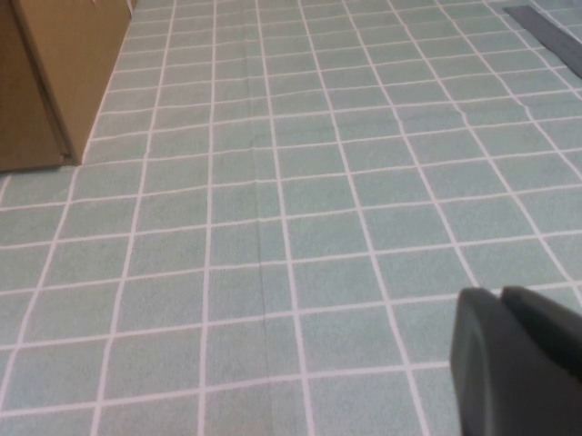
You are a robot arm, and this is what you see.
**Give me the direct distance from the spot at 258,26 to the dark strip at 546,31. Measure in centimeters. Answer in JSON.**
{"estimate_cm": 26.8}

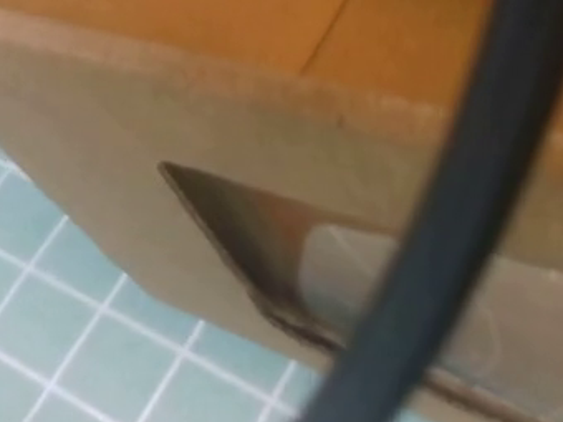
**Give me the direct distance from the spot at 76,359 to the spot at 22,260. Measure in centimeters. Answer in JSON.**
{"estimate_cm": 4.9}

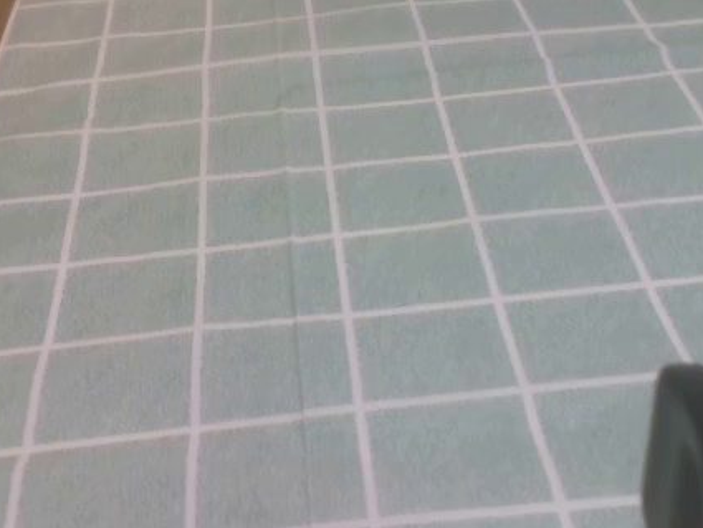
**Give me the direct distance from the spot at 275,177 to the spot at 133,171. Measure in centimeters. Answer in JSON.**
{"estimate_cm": 5.1}

